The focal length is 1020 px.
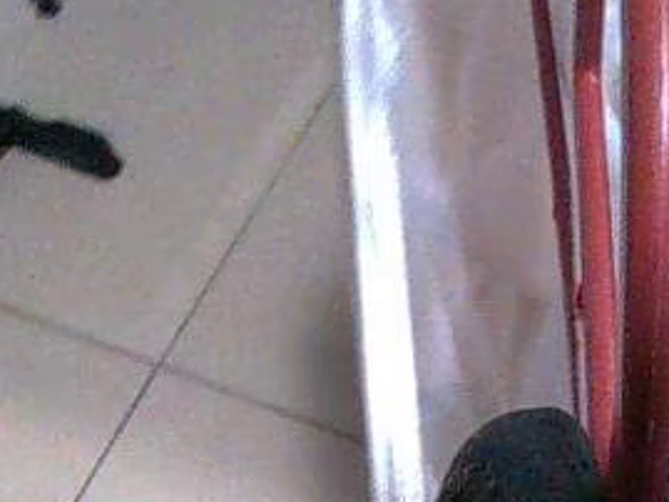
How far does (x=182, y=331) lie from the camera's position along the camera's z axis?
3.253ft

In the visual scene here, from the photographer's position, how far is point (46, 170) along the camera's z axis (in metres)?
1.114

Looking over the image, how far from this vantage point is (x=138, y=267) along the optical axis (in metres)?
1.035

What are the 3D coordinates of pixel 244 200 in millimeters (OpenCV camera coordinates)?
(-86, -48, 1060)

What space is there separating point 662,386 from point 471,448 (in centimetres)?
2.1

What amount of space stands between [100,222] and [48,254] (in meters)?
0.058

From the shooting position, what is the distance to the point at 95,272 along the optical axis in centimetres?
104.1

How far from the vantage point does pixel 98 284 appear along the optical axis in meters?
1.032

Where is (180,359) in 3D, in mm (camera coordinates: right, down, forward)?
(-140, 102, 976)

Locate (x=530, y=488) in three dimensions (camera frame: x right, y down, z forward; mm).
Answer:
(14, 17, 72)

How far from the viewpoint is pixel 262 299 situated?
0.997 m

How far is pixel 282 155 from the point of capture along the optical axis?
1.082 meters

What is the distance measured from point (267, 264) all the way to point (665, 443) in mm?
951

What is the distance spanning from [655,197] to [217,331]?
93.5cm

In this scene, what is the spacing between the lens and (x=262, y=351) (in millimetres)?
969

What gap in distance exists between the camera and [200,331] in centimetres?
98.9
